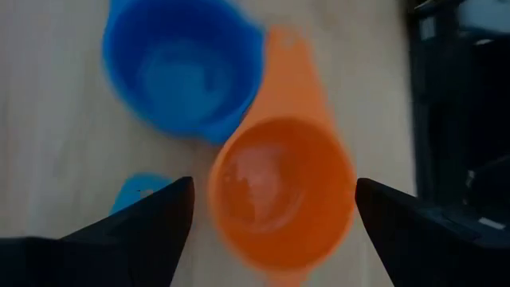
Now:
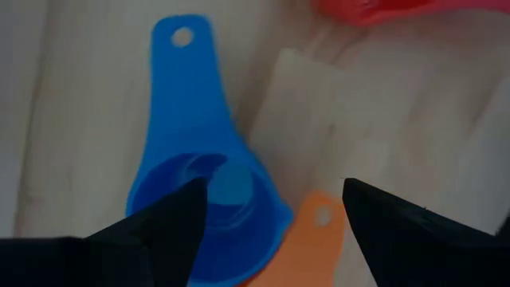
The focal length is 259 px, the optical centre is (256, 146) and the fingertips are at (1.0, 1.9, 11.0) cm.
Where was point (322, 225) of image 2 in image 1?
[290, 46]
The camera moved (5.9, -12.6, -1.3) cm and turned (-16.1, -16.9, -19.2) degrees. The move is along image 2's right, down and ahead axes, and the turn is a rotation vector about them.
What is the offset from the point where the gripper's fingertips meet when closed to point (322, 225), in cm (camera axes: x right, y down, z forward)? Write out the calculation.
Match in image 1: (290, 46)
Lens distortion: small
Without the rotation = (290, 46) rotated by (16.1, 16.9, 19.2) degrees = (443, -31)
Parallax in y = -31 - 225 = -256 px
Pixels from centre = -31 - 146 = -177 px
Depth = (focal length * move down - pixels from centre * move ahead) / parallax = (259 * (-12.6) - (-177) * (-1.3)) / (-256) = (-3263.4 - 230.1) / (-256) = -3493.5 / (-256) = 13.6 cm
Right of the camera = (x - centre x) * depth / focal length = (322 - 256) * 13.6 / 259 = 3.5 cm
Down from the camera = (y - centre y) * depth / focal length = (225 - 146) * 13.6 / 259 = 4.1 cm
From the fingertips = (right, down, depth) - fingertips = (3.5, 4.1, 13.6) - (1.0, 1.9, 11.0) = (2.5, 2.2, 2.6) cm
Is that point where the fingertips would close? no
